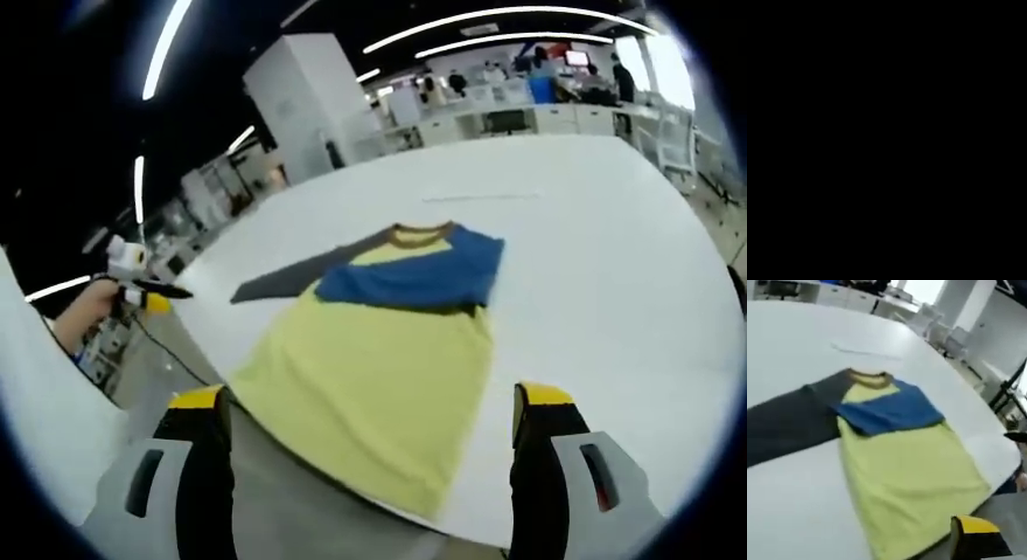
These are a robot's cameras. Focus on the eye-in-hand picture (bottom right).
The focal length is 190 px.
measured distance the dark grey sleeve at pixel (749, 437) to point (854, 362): 39.2 centimetres.
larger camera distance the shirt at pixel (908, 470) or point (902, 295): Point (902, 295).
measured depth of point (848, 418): 36.6 centimetres.
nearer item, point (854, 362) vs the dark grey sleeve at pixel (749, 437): The dark grey sleeve at pixel (749, 437).
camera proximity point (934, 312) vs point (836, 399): Point (836, 399).
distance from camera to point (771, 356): 41.9 centimetres.
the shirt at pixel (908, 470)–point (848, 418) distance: 15.2 centimetres.
